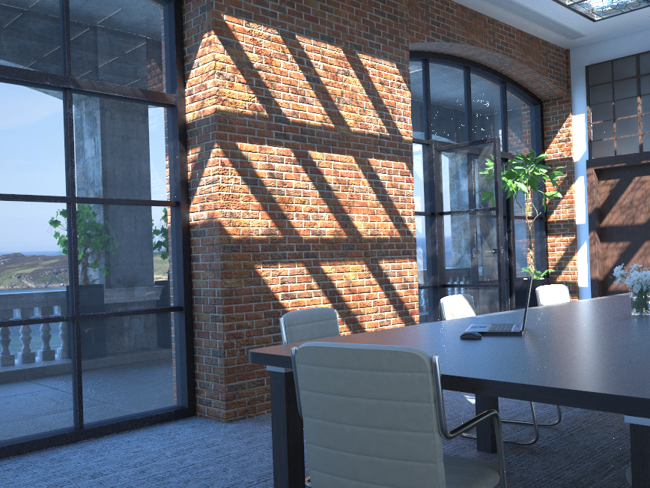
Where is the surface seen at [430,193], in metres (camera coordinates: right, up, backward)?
(1.21, 0.58, -7.70)

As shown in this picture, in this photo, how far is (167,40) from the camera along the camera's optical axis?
5.30 metres

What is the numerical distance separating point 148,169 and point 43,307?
132cm

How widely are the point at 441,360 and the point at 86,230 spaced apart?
3.17 metres

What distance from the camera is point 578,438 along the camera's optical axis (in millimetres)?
4292

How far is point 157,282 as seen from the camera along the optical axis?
513 centimetres

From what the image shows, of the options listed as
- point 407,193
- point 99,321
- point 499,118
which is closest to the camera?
point 99,321

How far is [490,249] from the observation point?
7283 millimetres

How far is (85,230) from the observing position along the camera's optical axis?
4.73 metres

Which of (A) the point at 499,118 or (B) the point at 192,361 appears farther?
(A) the point at 499,118

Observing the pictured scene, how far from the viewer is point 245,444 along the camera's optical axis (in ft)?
14.3

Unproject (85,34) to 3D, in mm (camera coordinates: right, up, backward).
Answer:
(-1740, 1524, -4809)

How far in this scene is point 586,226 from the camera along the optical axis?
920 centimetres

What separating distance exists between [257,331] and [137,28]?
2525 mm

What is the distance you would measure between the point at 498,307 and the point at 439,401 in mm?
5417

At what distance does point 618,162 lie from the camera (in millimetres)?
8817

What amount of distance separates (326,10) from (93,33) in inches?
82.2

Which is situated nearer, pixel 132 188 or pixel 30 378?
pixel 30 378

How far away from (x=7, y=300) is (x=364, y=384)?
10.3 ft

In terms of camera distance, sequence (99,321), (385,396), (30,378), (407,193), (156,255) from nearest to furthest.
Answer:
(385,396)
(30,378)
(99,321)
(156,255)
(407,193)

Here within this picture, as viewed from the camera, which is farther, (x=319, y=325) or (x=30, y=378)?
(x=30, y=378)

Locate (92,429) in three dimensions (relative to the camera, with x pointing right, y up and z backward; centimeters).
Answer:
(-164, -130, -461)

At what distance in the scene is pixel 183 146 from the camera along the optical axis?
526 centimetres
